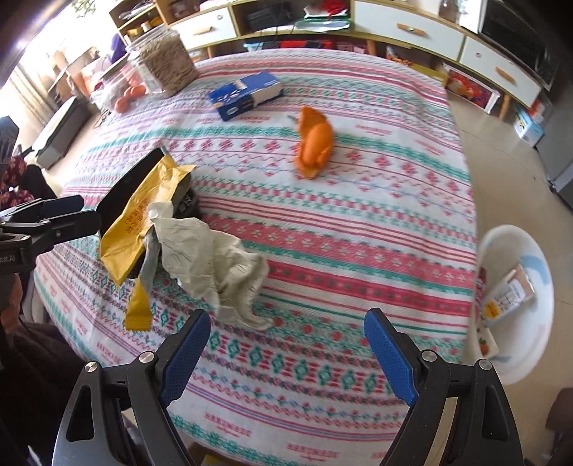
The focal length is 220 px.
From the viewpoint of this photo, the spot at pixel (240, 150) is 215 millimetres away.
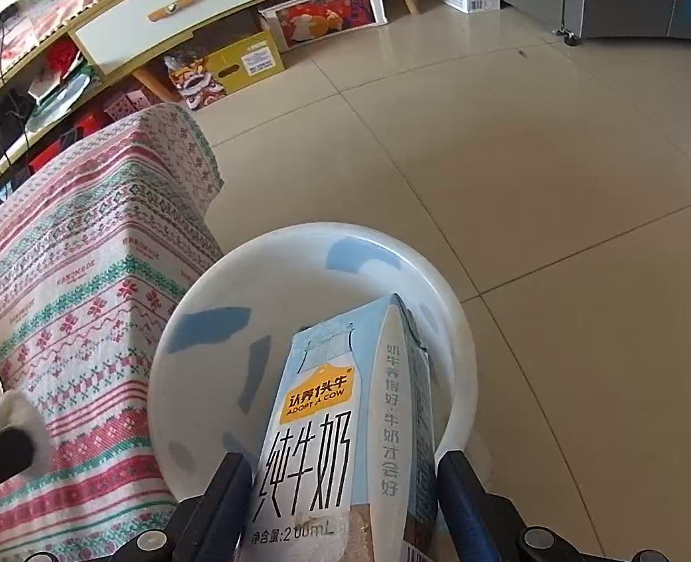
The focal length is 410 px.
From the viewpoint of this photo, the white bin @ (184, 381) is 239 millimetres away.
